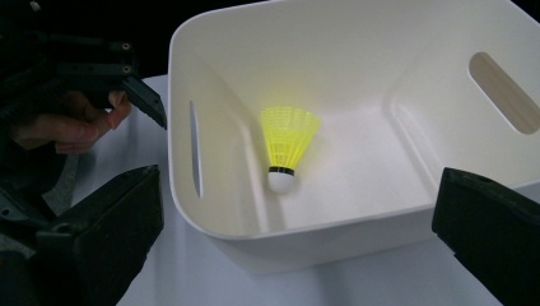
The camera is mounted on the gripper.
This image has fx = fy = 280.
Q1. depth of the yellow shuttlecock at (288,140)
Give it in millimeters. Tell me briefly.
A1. Somewhere near 277 millimeters.

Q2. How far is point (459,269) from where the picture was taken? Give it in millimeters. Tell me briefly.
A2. Estimated at 249 millimeters.

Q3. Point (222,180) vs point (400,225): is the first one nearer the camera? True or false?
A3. False

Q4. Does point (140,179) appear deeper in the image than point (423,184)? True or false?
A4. False

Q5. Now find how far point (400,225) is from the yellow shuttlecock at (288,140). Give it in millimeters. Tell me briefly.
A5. About 148 millimeters.

